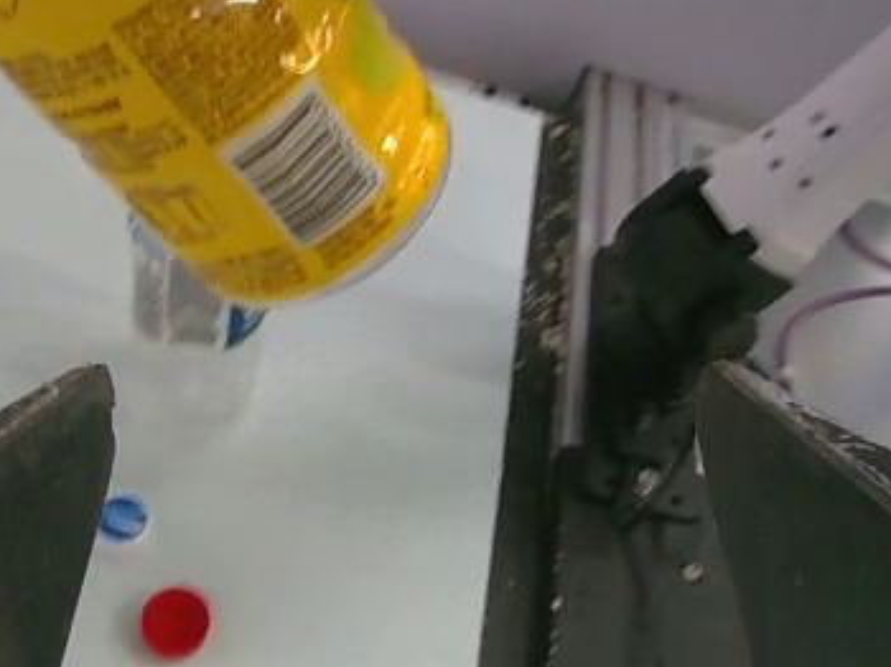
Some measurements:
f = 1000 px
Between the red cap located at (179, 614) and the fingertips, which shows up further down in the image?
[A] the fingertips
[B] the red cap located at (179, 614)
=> [B] the red cap located at (179, 614)
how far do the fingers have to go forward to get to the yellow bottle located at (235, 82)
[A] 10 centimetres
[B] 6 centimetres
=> [B] 6 centimetres
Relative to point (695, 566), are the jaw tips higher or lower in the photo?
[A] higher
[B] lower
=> [A] higher
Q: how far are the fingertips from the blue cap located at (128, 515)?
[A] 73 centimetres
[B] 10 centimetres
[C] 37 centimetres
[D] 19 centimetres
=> [C] 37 centimetres
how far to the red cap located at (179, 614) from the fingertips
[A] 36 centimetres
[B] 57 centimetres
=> [A] 36 centimetres
